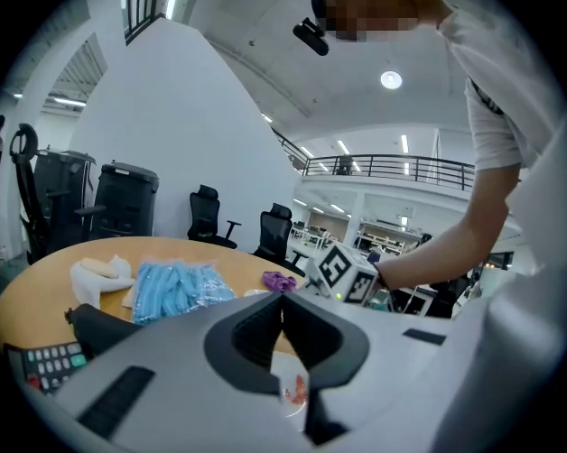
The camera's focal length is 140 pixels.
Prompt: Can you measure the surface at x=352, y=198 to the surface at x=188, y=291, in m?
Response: ~4.5 meters.

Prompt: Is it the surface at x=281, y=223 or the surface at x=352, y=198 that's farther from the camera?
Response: The surface at x=352, y=198.

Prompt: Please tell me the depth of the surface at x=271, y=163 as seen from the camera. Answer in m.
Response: ~2.8 meters.

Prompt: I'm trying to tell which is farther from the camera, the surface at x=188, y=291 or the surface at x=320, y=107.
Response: The surface at x=320, y=107.

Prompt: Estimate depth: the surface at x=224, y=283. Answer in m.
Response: ~0.4 meters.

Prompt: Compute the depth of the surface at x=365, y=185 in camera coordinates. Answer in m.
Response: ~3.2 meters.

